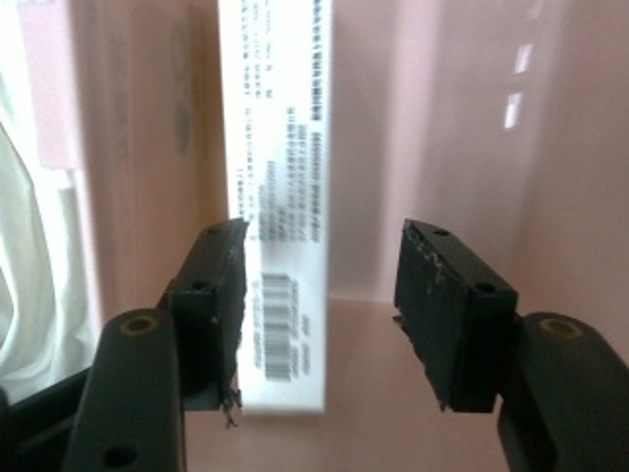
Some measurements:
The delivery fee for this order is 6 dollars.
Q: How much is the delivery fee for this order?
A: 6 dollars
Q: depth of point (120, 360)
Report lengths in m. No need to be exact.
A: About 0.06 meters.
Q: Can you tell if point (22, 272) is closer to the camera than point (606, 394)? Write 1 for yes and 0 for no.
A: 0
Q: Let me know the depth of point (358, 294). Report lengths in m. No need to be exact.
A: About 0.23 meters.
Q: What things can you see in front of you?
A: I can see a narrow white box with printed text and a barcode, a pinkish container around it, some white fabric-like material at the left, and two black gripper fingers.
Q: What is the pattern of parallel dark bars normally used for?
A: It is scanned to identify a product.
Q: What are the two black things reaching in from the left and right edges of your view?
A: Gripper fingers
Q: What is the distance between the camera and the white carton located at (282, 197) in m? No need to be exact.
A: About 0.12 meters.
